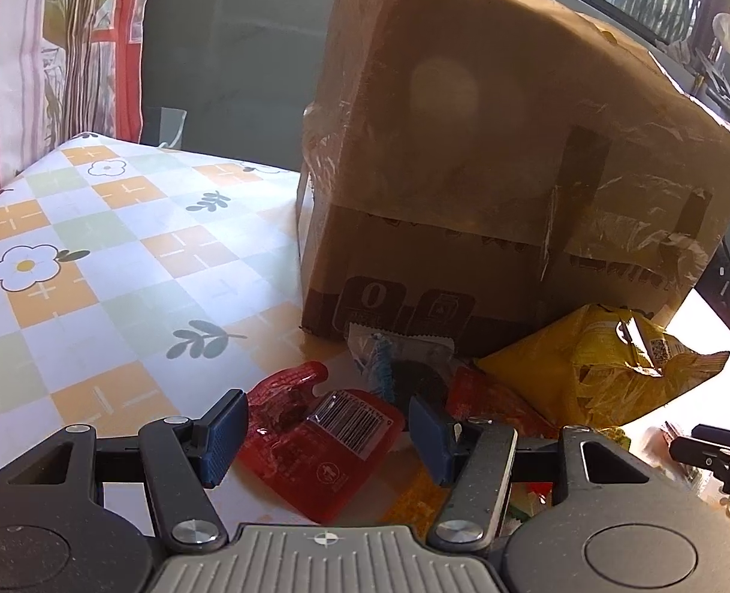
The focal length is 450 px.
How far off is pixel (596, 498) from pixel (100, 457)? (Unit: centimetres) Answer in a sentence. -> They're about 10.0 cm apart.
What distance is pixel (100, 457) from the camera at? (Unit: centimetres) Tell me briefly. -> Depth: 8.2 cm.
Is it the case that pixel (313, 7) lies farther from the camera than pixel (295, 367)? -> Yep.
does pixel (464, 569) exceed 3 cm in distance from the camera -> Yep.
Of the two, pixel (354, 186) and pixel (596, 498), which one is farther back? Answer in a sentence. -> Pixel (354, 186) is more distant.
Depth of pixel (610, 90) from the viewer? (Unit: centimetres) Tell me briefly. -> Close to 18.1 cm.
